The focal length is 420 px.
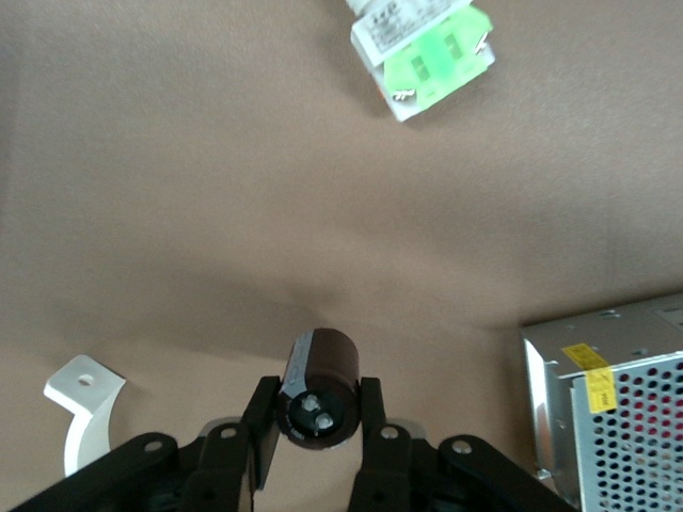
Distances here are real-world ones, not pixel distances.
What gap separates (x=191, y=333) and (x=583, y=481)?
188 millimetres

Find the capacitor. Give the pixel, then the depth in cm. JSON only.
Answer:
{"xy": [319, 389], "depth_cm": 13.9}

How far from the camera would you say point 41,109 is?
163 millimetres

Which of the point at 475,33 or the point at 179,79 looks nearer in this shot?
the point at 475,33

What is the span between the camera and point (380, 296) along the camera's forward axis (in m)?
0.190

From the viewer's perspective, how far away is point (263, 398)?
14.2 centimetres

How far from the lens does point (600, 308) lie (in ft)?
0.628

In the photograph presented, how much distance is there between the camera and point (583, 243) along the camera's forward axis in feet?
0.592

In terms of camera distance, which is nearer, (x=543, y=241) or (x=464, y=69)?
(x=464, y=69)

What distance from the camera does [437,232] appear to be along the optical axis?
179 mm

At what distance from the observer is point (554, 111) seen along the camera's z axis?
162 mm

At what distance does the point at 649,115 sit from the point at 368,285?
132 millimetres

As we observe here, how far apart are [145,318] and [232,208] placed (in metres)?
0.070

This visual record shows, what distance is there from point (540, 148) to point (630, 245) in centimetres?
6.2

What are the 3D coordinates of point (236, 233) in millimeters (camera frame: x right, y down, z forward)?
(-47, -12, 180)

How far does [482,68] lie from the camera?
5.10 inches

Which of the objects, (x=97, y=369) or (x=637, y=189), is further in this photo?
(x=97, y=369)

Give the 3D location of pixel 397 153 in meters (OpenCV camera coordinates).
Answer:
(0.021, -0.044, 0.168)
